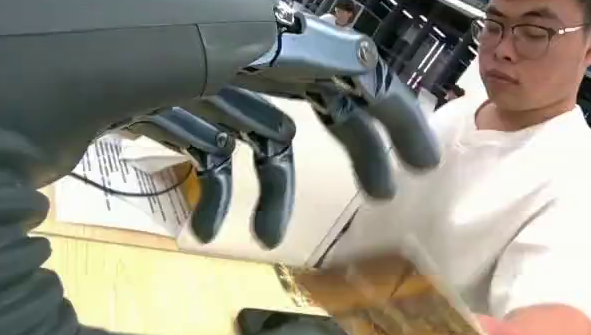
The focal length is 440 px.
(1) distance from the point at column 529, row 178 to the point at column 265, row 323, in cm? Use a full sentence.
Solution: Measured point to point, the point at column 529, row 178 and the point at column 265, row 323 are 37.0 cm apart.
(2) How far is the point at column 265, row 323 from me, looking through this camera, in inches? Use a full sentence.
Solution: The camera is separated from the point at column 265, row 323 by 17.6 in.
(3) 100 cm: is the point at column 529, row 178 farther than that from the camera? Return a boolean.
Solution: False
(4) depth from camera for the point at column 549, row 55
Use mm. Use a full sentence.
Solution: From the viewpoint of this photo, the point at column 549, row 55 is 490 mm away.
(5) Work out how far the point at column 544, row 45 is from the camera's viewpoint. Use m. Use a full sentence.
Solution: The camera sees the point at column 544, row 45 at a depth of 0.485 m.
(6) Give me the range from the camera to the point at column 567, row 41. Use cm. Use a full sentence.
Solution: The point at column 567, row 41 sits 47.8 cm from the camera.
